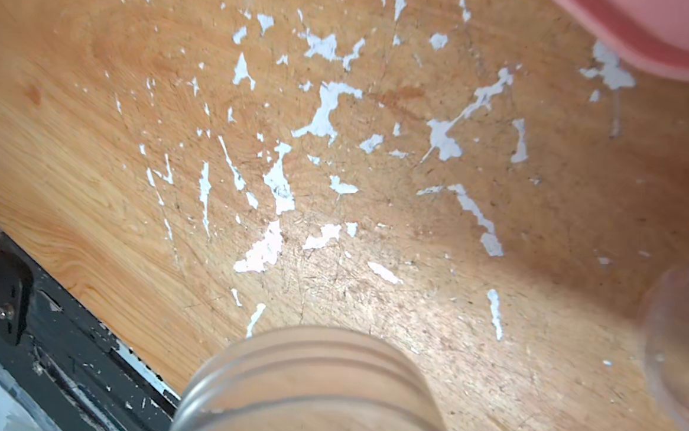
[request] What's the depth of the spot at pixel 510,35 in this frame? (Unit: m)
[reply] 0.150
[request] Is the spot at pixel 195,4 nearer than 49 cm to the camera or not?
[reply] Yep
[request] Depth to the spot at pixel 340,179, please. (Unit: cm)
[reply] 18.1
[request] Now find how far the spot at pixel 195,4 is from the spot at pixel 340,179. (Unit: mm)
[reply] 116
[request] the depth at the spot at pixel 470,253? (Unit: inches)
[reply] 6.4
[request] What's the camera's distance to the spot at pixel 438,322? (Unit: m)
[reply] 0.171
